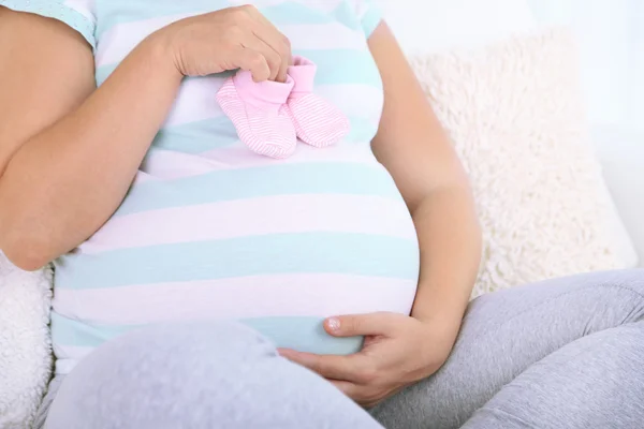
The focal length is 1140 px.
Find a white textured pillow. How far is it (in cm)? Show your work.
Position in the image: (526, 156)
Opposite edges: (489, 46), (562, 274)
Size in the image = √((562 - 489)² + (274 - 46)²) = 239 px
Actual size ≈ 28.0 cm
Distance = focal length × actual size / size in the image = 1140 × 28.0 / 239 = 133.6 cm
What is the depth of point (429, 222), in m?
1.17
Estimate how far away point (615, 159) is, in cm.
140.9
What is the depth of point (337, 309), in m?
1.03
